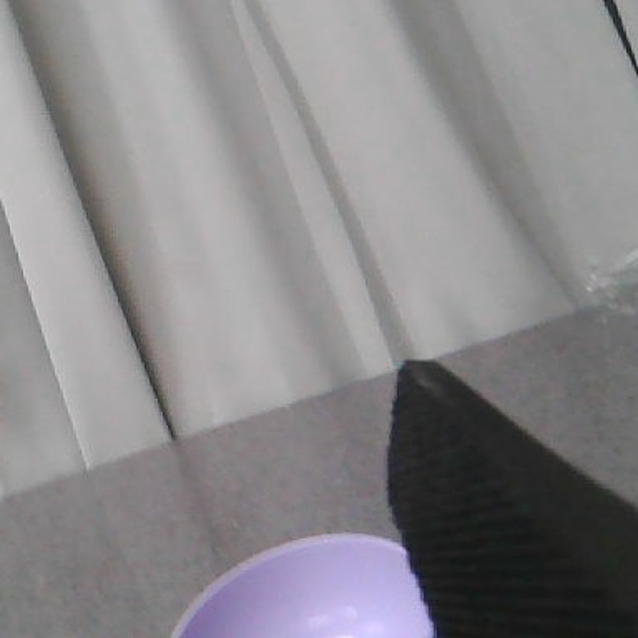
Query: What direction, left or right, puts the gripper in line with the bowl?
Result: To reach the bowl, the hand has to go right.
Query: The bowl — how far ahead of the fingertips along the approach axis? I need it in cm.
Result: To be level with the bowl, the gripper must still advance 23.3 cm.
Query: Gripper-frame vertical error to the bowl? I need it in cm.
Result: In the gripper's frame, the bowl sits relative to its pointing line, up or down, at 26.3 cm down.
